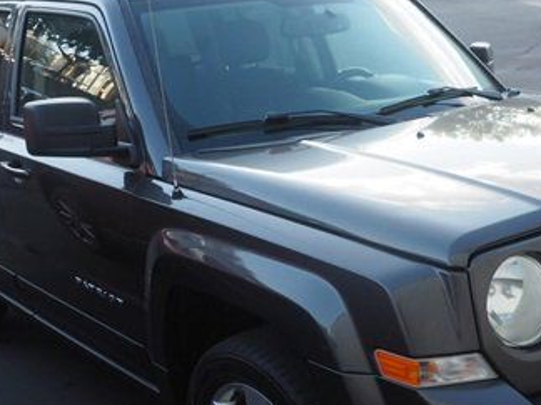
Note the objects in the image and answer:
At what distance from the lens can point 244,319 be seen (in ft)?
9.94

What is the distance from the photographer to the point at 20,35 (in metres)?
4.10

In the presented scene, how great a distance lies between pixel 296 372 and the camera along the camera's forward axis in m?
2.64

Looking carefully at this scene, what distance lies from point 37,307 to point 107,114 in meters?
1.15

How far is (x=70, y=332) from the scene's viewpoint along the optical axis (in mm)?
3971

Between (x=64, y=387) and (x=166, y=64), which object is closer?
(x=166, y=64)

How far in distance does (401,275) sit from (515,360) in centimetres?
38

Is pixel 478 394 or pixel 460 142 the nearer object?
pixel 478 394

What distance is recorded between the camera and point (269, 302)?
8.66 feet

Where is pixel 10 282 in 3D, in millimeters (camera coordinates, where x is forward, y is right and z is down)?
(4364, -1185, 367)

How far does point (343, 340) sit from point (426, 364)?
0.23 meters

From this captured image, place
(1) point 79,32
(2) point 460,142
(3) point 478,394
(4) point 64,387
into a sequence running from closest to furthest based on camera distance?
(3) point 478,394
(2) point 460,142
(1) point 79,32
(4) point 64,387

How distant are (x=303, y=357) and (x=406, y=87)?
5.14 ft

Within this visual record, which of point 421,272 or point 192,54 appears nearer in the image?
point 421,272

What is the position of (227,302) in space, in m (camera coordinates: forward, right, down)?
(2.86, -0.13, 0.31)

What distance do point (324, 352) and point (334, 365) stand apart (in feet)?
0.15

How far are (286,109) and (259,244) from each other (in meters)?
0.89

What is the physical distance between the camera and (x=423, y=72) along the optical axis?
391 centimetres

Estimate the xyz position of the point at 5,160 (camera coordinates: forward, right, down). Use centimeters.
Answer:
(409, -113, -18)

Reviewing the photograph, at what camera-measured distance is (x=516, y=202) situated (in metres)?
2.56

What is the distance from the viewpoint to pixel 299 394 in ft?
8.53

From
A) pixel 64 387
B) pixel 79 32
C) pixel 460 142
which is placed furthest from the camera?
pixel 64 387

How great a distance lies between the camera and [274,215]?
2.75 metres
